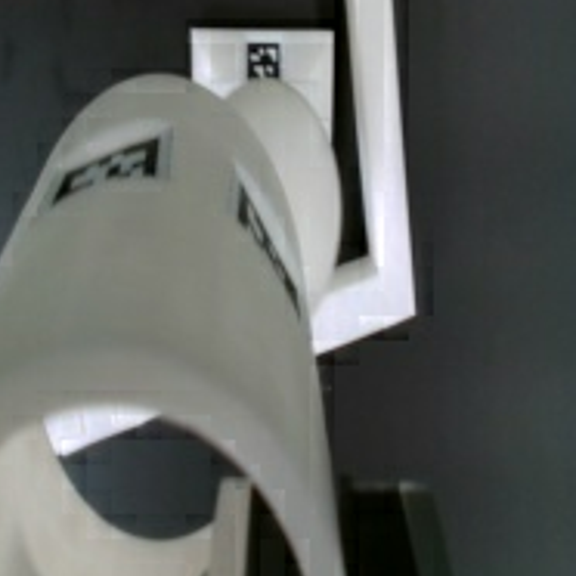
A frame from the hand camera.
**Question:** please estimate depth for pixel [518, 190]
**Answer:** The distance from the camera to pixel [518, 190] is 12.8 inches.

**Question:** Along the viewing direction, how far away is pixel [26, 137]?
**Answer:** As far as I can tell, pixel [26, 137] is 12.0 inches from the camera.

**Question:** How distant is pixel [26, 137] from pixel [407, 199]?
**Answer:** A string stretched from pixel [407, 199] to pixel [26, 137] would measure 9.5 inches.

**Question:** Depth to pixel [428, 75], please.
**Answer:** The scene depth at pixel [428, 75] is 12.2 inches.

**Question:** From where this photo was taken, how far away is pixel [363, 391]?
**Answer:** Measured from the camera, pixel [363, 391] is 13.4 inches away.

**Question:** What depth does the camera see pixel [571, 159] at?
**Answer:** Pixel [571, 159] appears at a camera distance of 12.7 inches.

